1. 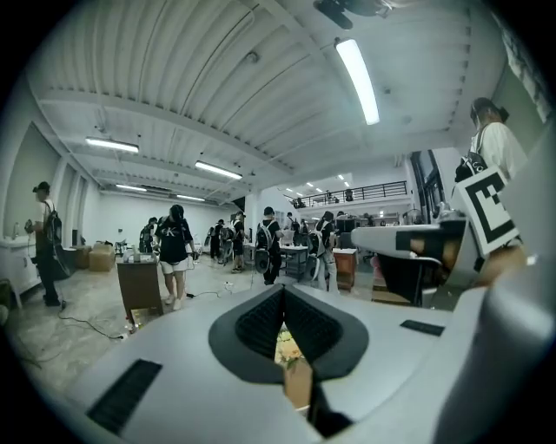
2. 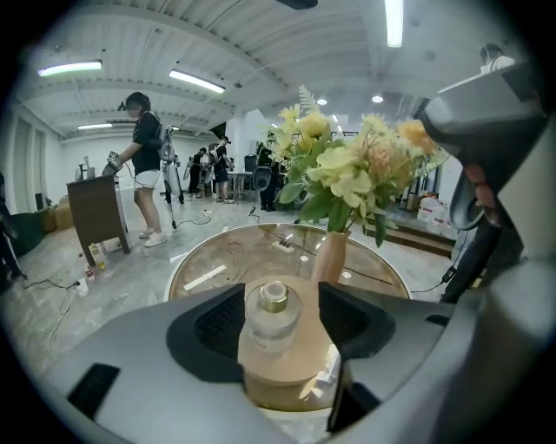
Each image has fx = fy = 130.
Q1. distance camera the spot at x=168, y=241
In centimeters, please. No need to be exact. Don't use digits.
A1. One hundred fifteen centimetres.

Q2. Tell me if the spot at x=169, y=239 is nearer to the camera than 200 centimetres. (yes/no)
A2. Yes.

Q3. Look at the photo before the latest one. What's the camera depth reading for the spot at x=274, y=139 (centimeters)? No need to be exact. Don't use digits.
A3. Two hundred twenty-five centimetres.

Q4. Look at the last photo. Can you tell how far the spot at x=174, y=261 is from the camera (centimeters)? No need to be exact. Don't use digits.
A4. Eighty-eight centimetres.

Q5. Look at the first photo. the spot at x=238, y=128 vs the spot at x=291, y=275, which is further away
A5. The spot at x=291, y=275.

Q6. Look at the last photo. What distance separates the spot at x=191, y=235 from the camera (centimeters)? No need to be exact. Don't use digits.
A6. One hundred thirty-four centimetres.

